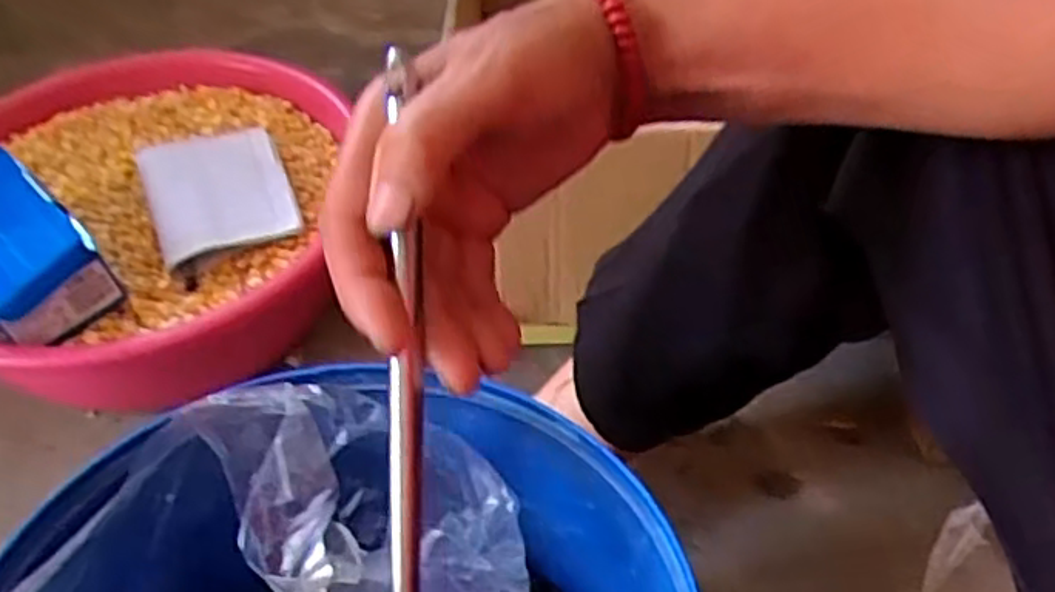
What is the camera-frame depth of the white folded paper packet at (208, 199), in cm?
71.2
